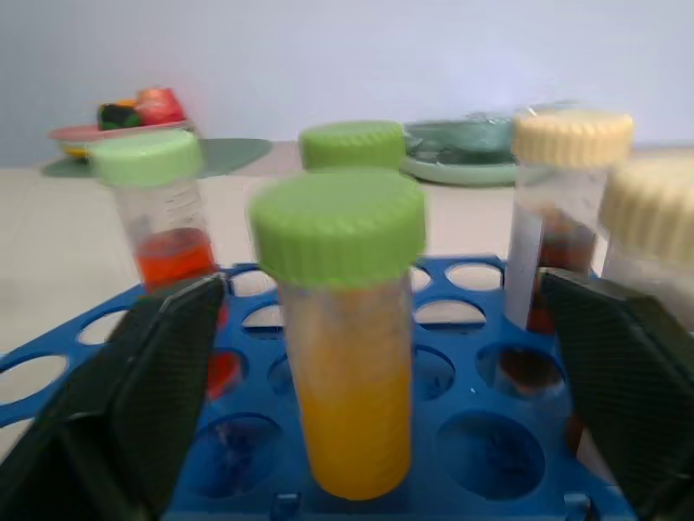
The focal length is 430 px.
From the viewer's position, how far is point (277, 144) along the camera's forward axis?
2.219ft

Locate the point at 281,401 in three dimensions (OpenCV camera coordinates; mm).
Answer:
(-18, 45, 132)

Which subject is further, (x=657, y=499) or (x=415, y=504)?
(x=415, y=504)

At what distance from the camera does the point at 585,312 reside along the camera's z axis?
0.262 ft

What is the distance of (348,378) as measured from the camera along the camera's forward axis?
0.091 m

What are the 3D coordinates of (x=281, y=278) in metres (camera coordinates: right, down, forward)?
(-0.011, 0.004, 0.081)

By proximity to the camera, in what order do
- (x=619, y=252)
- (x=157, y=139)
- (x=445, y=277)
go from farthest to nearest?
(x=445, y=277)
(x=157, y=139)
(x=619, y=252)

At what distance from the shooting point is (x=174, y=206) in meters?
0.150

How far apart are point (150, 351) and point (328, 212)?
0.036 meters

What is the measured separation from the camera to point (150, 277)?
0.527 feet

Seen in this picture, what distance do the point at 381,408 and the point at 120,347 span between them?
0.185 feet

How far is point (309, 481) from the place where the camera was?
0.107 m

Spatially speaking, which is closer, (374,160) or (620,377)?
(620,377)

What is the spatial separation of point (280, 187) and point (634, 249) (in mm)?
70

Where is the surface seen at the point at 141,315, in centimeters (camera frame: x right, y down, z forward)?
(-3.2, 1.0, 7.0)

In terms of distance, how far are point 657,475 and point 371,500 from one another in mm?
62

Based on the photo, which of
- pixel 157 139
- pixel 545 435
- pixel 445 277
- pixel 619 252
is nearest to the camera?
pixel 619 252

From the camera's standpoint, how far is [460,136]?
0.447 m

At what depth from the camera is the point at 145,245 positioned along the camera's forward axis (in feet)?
0.505

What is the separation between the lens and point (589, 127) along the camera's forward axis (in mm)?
123

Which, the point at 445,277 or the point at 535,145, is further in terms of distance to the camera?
the point at 445,277

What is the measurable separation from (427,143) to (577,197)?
1.132ft

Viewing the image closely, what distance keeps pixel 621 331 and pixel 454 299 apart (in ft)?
0.359
